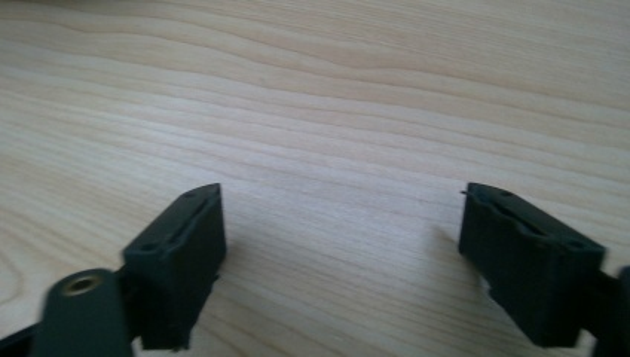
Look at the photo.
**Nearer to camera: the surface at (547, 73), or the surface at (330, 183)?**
The surface at (330, 183).

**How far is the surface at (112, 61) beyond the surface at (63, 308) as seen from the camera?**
95 mm.

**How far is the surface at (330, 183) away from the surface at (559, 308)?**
71 mm.

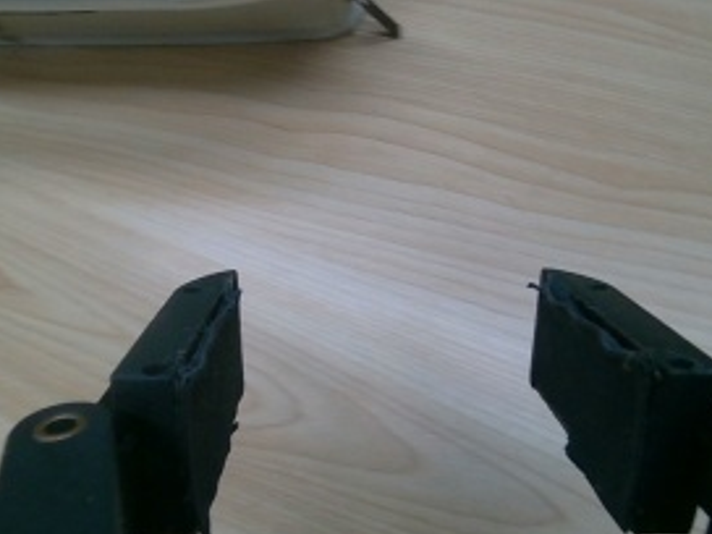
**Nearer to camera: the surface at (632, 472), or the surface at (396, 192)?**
The surface at (632, 472).

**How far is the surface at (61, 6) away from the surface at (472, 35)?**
175 mm.

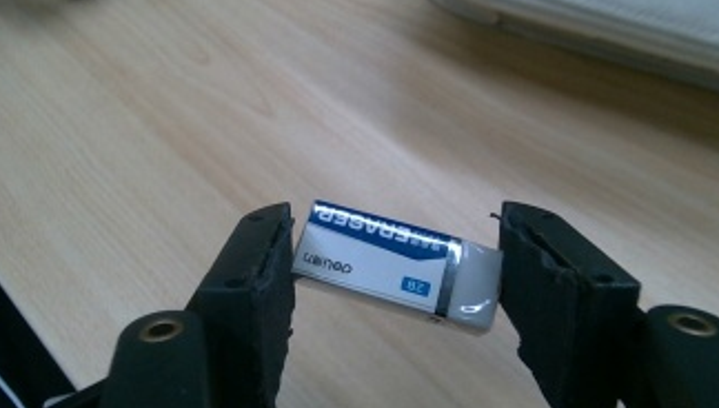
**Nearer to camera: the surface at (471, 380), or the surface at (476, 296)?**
The surface at (476, 296).

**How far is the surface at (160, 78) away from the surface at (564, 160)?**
189 mm.

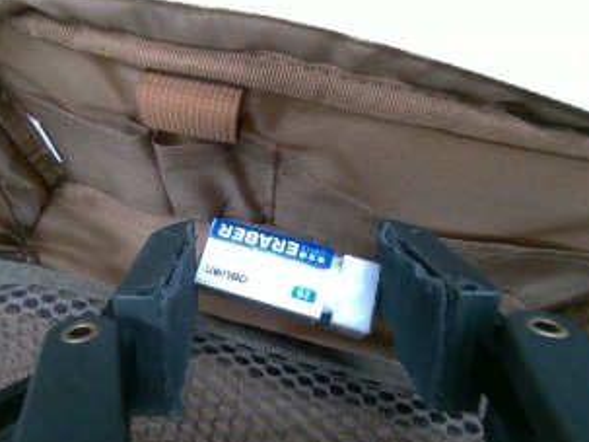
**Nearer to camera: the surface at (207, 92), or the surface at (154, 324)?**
The surface at (154, 324).

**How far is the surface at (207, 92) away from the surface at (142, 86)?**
16 mm.

